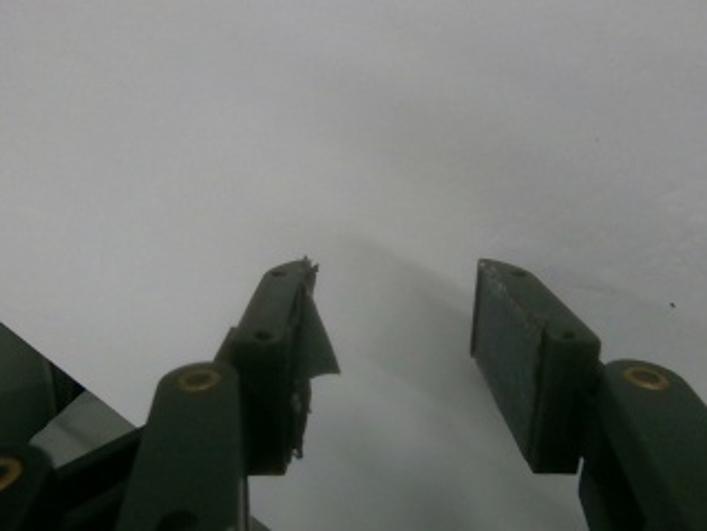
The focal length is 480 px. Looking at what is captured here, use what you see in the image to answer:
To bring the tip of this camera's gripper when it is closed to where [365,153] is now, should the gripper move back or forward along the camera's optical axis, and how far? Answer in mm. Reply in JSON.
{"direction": "forward", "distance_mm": 38}

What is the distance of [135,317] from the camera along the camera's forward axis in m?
0.152

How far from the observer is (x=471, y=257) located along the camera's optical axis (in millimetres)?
135

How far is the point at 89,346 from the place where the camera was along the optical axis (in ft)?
0.500

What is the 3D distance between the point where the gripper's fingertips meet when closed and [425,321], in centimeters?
2.8

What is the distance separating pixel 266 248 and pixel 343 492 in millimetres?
74

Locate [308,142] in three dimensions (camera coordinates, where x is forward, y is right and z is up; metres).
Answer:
(0.155, -0.015, 0.040)

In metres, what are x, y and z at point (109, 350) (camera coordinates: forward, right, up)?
(0.151, -0.077, -0.027)

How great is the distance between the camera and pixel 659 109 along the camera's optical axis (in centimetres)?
13.8

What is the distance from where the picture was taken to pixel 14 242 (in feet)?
0.544

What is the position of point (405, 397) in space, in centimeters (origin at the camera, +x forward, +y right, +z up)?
(13.3, 1.4, -3.6)

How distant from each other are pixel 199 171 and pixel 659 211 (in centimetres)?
13.9

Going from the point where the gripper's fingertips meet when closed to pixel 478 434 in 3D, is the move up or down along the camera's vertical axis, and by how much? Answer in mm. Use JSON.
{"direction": "down", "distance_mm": 34}

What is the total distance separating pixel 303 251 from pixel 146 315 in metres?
0.054

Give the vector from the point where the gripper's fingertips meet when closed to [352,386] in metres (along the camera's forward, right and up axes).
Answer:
(0.024, -0.008, -0.028)

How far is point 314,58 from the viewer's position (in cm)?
16.1

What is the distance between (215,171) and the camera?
0.159 m

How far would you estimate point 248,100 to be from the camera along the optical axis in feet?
0.533

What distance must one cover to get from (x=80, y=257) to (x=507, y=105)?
0.480 feet

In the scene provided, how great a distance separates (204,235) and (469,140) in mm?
88

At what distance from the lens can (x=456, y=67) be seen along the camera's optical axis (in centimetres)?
15.2

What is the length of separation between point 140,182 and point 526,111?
12.7 cm
